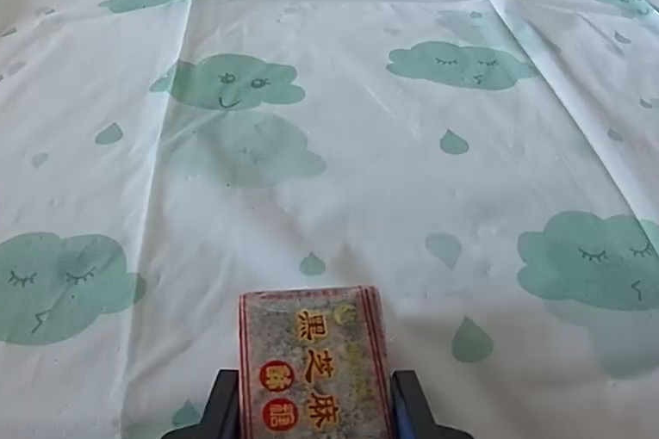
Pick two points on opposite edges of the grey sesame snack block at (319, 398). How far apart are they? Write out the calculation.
True size ~ 3.0 cm
Endpoints: (240, 400), (388, 398)
Size in the image = sqrt((388 - 240)**2 + (400 - 398)**2) = 148 px
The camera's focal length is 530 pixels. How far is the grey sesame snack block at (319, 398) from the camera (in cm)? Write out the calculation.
Depth = focal length * true size / size in the image = 530 * 3.0 / 148 = 10.7 cm
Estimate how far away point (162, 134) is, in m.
0.20
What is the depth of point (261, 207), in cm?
17.4
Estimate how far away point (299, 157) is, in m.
0.19
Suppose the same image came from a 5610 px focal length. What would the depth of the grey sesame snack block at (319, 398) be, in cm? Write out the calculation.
Depth = focal length * true size / size in the image = 5610 * 3.0 / 148 = 113.7 cm
